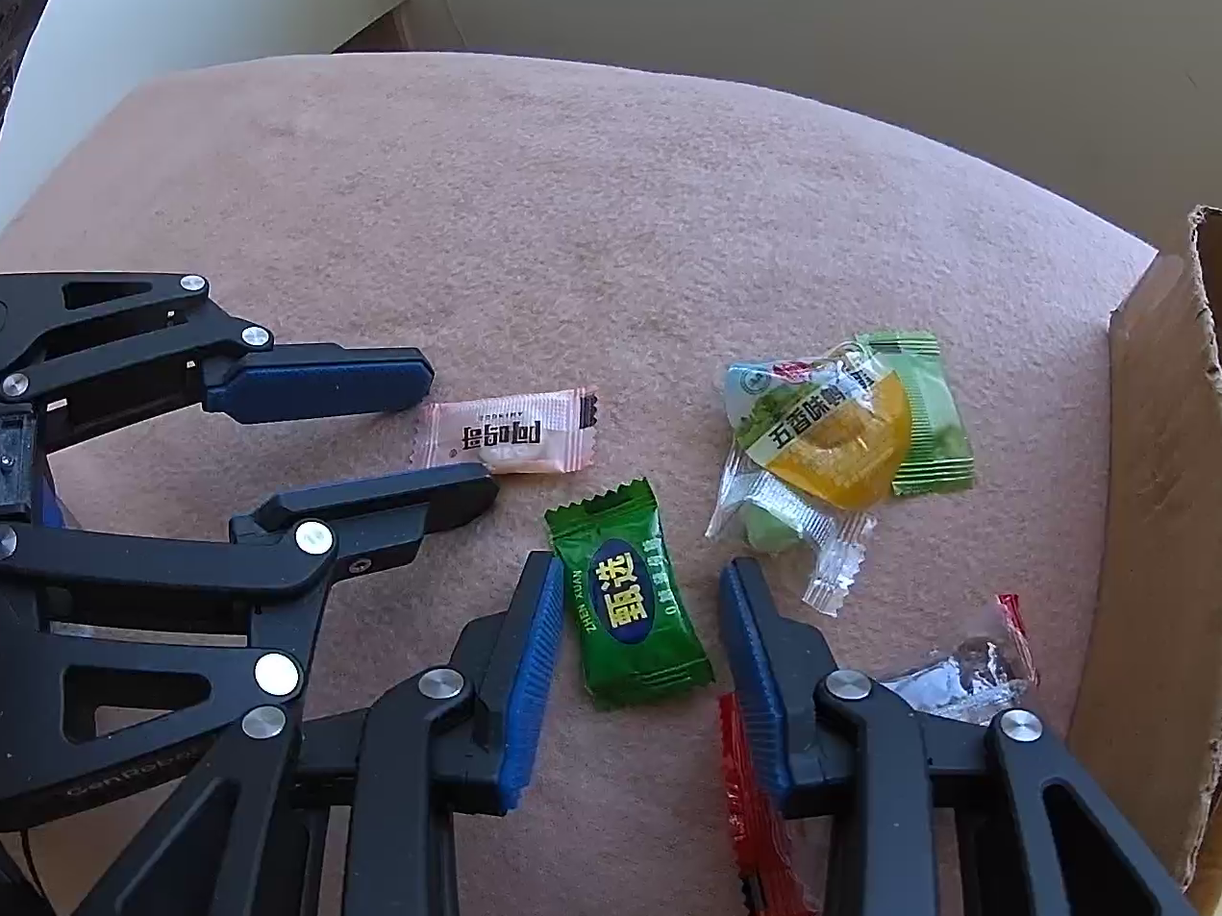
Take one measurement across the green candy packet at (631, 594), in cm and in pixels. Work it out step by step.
True size ~ 2.2 cm
Edge pixels: (576, 613), (675, 580)
Apparent size = sqrt((675 - 576)**2 + (613 - 580)**2) = 104 px
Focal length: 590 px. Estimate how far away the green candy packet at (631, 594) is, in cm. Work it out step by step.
Distance = focal length * true size / apparent size = 590 * 2.2 / 104 = 12.5 cm
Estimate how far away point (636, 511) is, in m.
0.13
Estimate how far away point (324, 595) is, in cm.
9.0
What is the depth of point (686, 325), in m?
0.16
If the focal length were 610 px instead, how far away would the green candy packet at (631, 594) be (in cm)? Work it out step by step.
Distance = focal length * true size / apparent size = 610 * 2.2 / 104 = 12.9 cm
